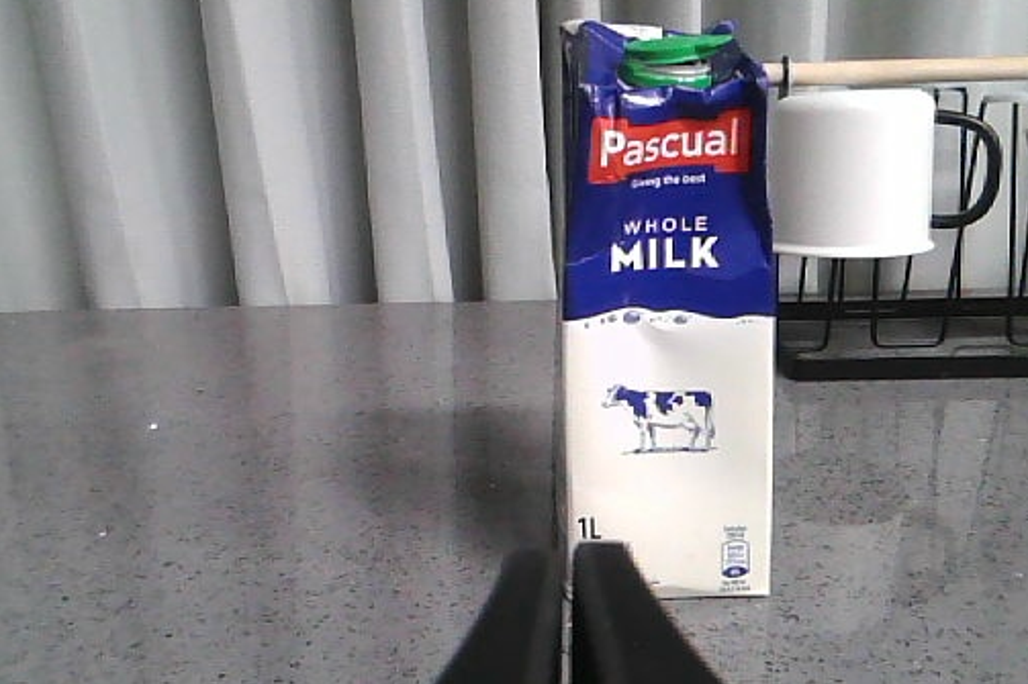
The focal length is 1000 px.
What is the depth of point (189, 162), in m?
0.77
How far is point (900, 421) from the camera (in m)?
0.52
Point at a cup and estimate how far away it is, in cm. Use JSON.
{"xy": [851, 166], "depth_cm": 53.5}
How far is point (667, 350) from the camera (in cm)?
33.6
